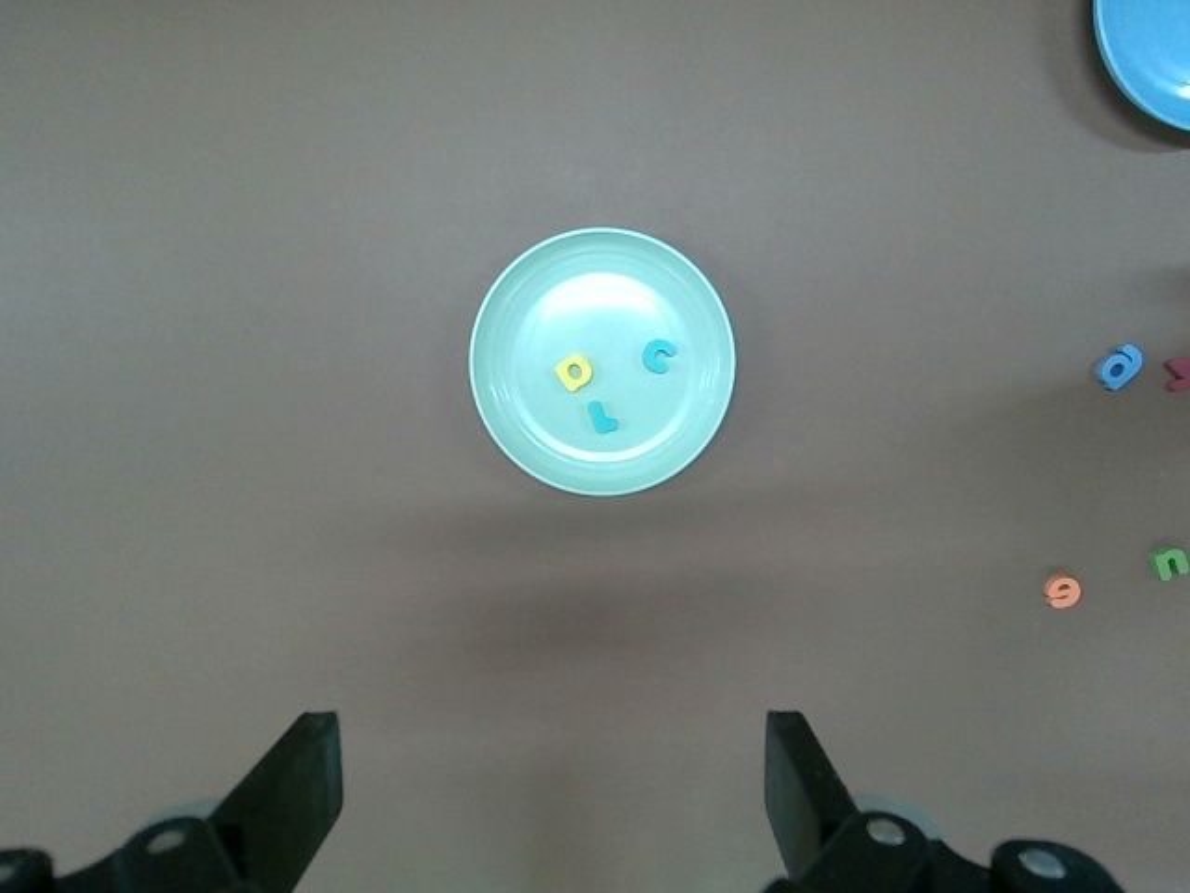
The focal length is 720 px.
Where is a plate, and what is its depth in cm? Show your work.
Pixel: (601, 339)
Edges: (602, 229), (602, 495)
Apparent size = 495 - 229 = 266 px
Physical size ~ 19.8 cm
Depth = focal length * physical size / apparent size = 720 * 19.8 / 266 = 53.6 cm
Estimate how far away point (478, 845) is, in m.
0.625
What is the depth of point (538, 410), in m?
0.560
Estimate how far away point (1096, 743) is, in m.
0.607
